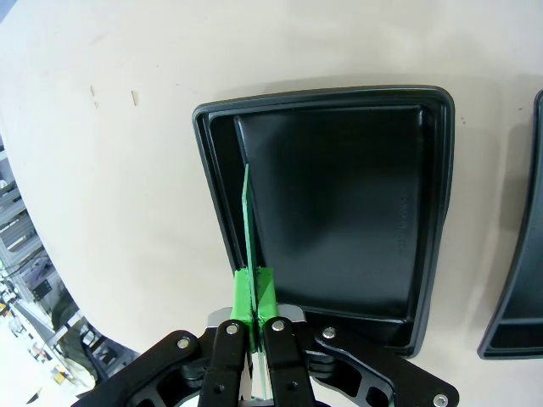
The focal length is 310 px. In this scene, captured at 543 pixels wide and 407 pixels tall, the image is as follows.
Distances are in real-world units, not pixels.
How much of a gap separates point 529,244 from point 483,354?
85 mm

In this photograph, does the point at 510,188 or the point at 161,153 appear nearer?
the point at 510,188

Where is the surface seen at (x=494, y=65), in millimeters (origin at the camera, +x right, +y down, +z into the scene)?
(116, -76, 119)

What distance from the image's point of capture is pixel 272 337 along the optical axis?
0.096 meters

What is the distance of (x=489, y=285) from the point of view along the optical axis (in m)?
0.177

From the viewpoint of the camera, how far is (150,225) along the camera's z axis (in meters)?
0.279

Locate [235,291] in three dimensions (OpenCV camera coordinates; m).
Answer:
(-0.016, 0.034, 0.126)

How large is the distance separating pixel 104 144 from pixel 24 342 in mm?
2137

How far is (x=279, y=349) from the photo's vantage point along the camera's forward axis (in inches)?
3.53

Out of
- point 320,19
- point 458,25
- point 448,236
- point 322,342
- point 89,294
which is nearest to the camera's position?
point 322,342

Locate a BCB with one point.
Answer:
(247, 220)

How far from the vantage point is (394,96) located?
0.413 ft

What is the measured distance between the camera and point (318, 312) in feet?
0.803

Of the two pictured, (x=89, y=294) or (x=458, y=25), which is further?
(x=89, y=294)

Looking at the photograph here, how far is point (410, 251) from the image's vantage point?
7.38 inches

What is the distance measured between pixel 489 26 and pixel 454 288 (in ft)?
0.564

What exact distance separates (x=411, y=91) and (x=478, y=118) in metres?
0.051

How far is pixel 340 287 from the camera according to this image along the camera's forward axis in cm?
22.5
